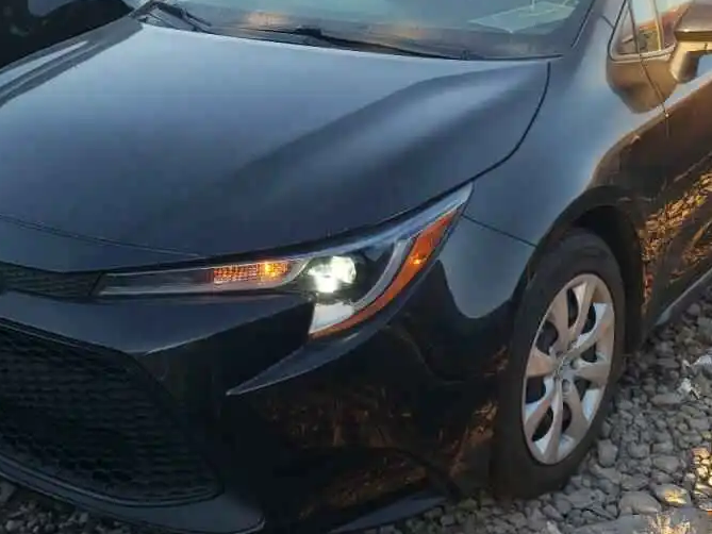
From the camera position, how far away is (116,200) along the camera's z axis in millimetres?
2267

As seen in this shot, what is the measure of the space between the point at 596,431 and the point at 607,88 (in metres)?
0.96

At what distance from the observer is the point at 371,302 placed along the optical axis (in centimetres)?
215

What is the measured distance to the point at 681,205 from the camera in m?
3.04

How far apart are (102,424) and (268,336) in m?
0.43

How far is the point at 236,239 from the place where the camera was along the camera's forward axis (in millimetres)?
2144

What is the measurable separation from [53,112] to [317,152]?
777 mm

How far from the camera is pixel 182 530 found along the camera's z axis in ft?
7.27

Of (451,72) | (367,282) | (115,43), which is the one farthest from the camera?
(115,43)

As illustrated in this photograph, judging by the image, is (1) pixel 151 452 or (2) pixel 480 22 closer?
(1) pixel 151 452

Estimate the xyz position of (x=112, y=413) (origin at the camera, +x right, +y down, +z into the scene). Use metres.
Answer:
(-0.51, 0.31, 2.20)

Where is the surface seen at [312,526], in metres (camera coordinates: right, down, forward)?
(-0.09, 0.56, 2.26)

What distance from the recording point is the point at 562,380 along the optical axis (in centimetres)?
268

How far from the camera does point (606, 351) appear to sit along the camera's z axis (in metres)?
2.83

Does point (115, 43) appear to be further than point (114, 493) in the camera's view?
Yes

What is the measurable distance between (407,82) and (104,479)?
1.21m

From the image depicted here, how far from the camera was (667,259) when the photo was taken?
3.05m

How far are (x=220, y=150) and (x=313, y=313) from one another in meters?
0.50

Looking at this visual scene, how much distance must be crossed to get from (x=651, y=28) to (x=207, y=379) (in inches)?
67.4

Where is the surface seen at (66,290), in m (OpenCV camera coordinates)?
(-0.60, 0.05, 2.17)

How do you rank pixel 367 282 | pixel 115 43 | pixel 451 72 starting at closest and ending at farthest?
pixel 367 282, pixel 451 72, pixel 115 43

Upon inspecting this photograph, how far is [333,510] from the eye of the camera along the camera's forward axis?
2263 millimetres
